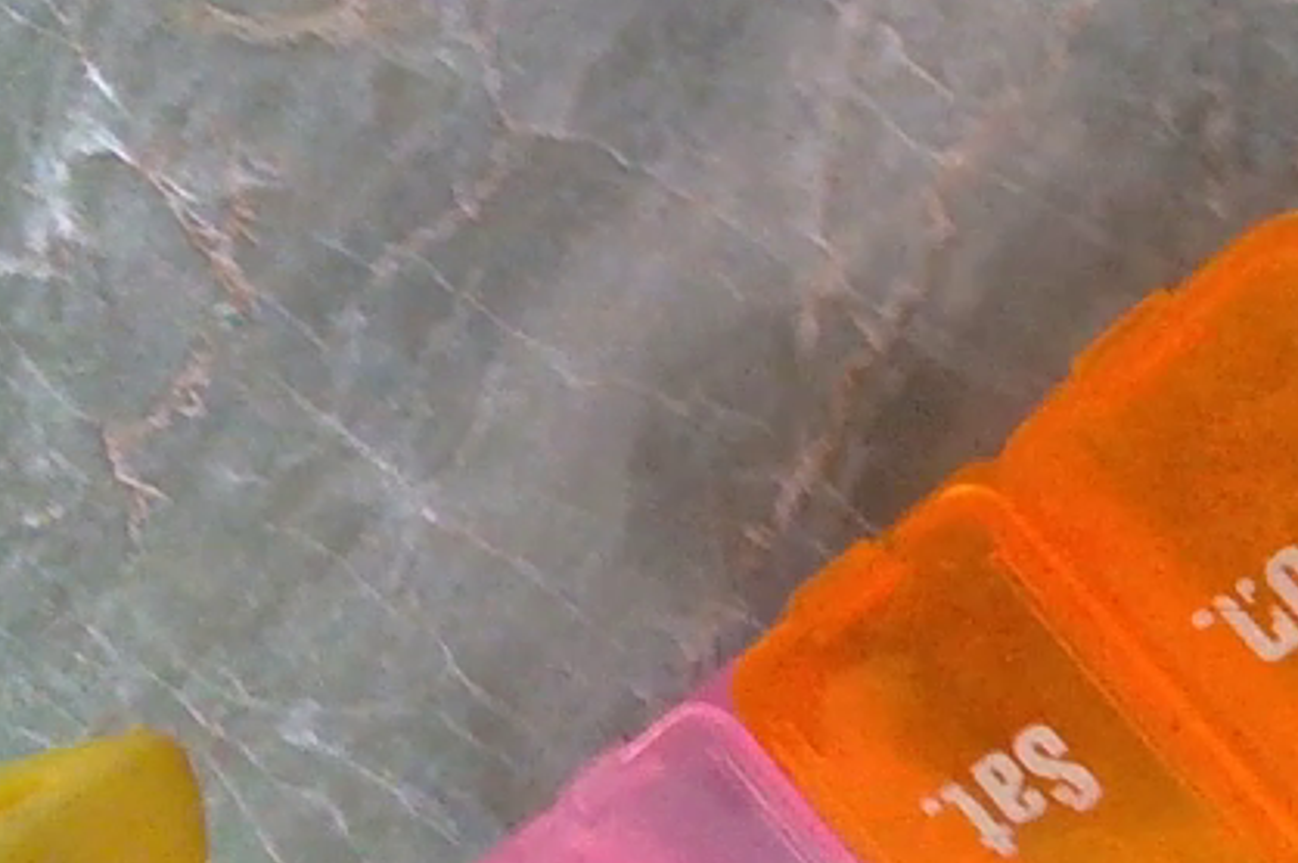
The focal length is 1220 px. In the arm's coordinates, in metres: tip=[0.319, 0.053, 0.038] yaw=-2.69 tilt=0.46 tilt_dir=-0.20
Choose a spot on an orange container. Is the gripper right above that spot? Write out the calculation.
Orange container: pixel (1169, 693)
Where the gripper would land: (817, 789)
Gap right in the picture ~ 0.025 m
Gap up in the picture ~ 0.011 m
Picture right, in the arm's axes = (cos(yaw), sin(yaw)) = (cos(-2.69), sin(-2.69)) = (-0.900, -0.436)
Picture up, in the arm's axes = (-sin(yaw), cos(yaw)) = (0.436, -0.900)
Move = gap right * picture right + gap up * picture up = 0.025 * (-0.900, -0.436) + 0.011 * (0.436, -0.900) = (-0.018, -0.021) m
Target = tip + move = (0.319, 0.053) + (-0.018, -0.021) = (0.301, 0.032) m
Length of the move = sqrt((-0.018)**2 + (-0.021)**2) = 0.028 m
Lined up (within 0.02 m)? 0.028 >= 0.02, so no
